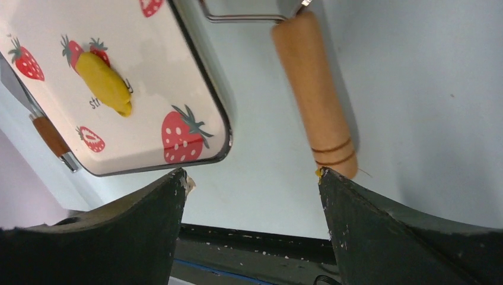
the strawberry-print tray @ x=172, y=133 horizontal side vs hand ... left
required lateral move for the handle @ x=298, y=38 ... right
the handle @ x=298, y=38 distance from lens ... 146 mm
